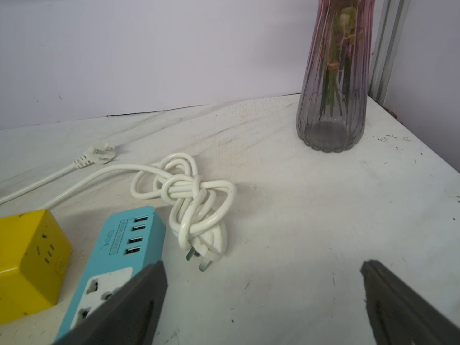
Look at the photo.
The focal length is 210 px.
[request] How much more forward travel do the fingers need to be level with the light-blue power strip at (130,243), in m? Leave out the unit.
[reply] 0.076
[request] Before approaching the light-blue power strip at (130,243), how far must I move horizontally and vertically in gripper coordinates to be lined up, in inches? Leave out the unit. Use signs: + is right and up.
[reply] -4.8, -2.6
